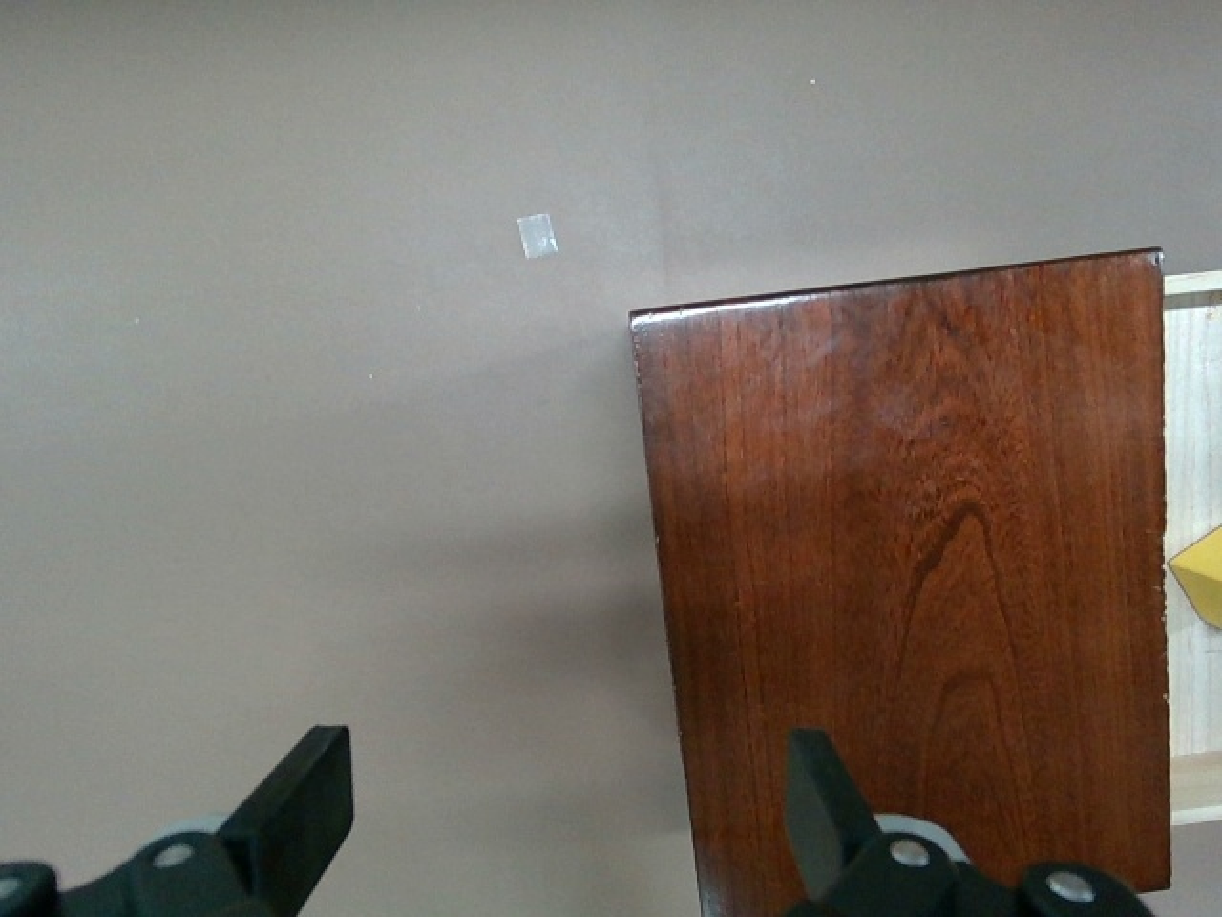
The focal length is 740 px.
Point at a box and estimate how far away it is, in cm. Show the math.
Location: (913, 574)
Edges: (893, 279), (957, 837)
Apparent span = sqrt((957 - 893)^2 + (837 - 279)^2) = 562 px
Actual span: about 29.6 cm
Distance from the camera = focal length * actual span / apparent span = 740 * 29.6 / 562 = 39.0 cm
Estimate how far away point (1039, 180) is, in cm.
54.6
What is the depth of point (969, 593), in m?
0.375
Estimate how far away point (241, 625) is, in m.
0.595
